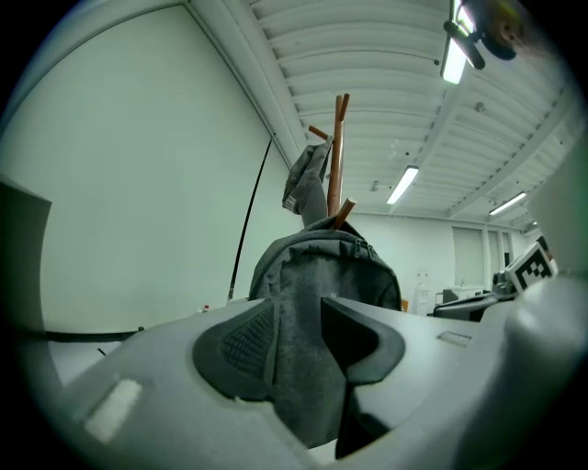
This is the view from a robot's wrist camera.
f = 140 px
Would you say the spot at [401, 233] lies more than 600cm from where the camera is? Return a boolean.
False
Please determine how far apart the spot at [401, 233] and the spot at [198, 160] are.
About 421cm apart.
How far does the spot at [198, 202] lie from the point of view of this shot?
83cm.
Along the viewing direction, how far away is the spot at [225, 174]?
Roughly 102cm from the viewpoint.
How far does the spot at [399, 167] lie from the point of view of this shot?
About 202cm.
i need the depth for the spot at [399, 134]
That's 143cm.
Please report the distance between the lens and the spot at [412, 282].
Looks like 272cm.
I need the actual distance from the spot at [412, 282] to the spot at [399, 167], not the on-screen one.
roughly 271cm
